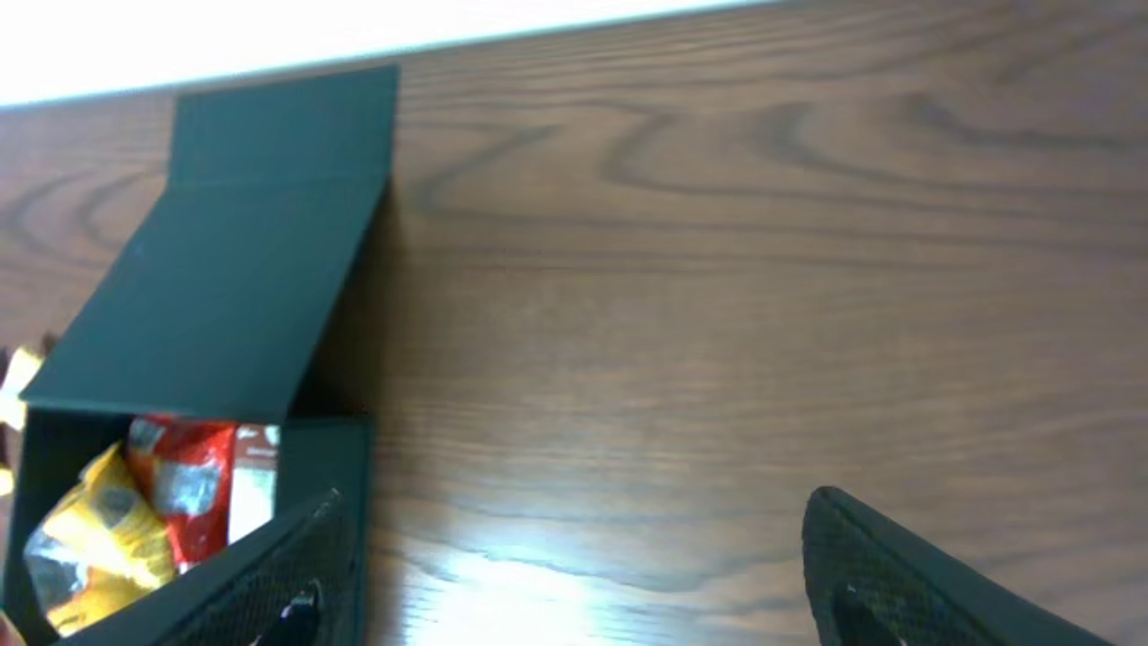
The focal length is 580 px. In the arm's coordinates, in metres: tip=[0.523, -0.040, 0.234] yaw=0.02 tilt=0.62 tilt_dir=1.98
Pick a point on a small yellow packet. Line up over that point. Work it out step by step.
Small yellow packet: pixel (97, 549)
Where the gripper would land: (686, 441)
Gap right in the image ≈ -0.337 m
Gap up in the image ≈ -0.066 m
Image right, in the arm's axes = (cos(yaw), sin(yaw)) = (cos(0.02), sin(0.02)) = (1.000, 0.020)
Image up, in the arm's axes = (-sin(yaw), cos(yaw)) = (-0.020, 1.000)
Move = gap right × image right + gap up × image up = -0.337 × (1.000, 0.020) + (-0.066) × (-0.020, 1.000) = (-0.336, -0.073) m
Target = tip + move = (0.523, -0.040) + (-0.336, -0.073) = (0.187, -0.113) m
Distance to move = √((-0.336)² + (-0.073)²) = 0.344 m
Lined up already (within 0.02 m)? 0.344 ≥ 0.02, so no
